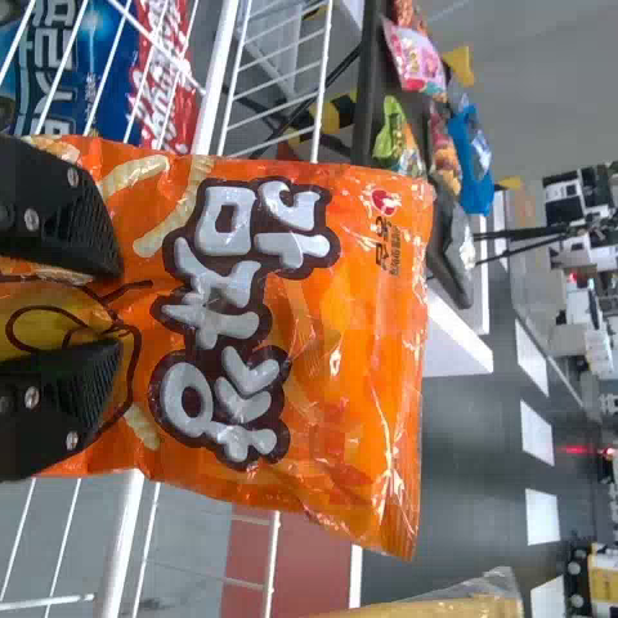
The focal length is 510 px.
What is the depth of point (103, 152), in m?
0.170
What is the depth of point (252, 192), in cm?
16.8
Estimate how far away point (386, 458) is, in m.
0.155
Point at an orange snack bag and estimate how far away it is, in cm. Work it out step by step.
Position in the image: (264, 309)
Opposite edges: (140, 469), (174, 156)
Size in pixels = √((174 − 140)² + (469 − 156)²) = 315 px
Actual size ≈ 10.4 cm
Distance = focal length × actual size ÷ size in pixels = 510 × 10.4 ÷ 315 = 16.8 cm
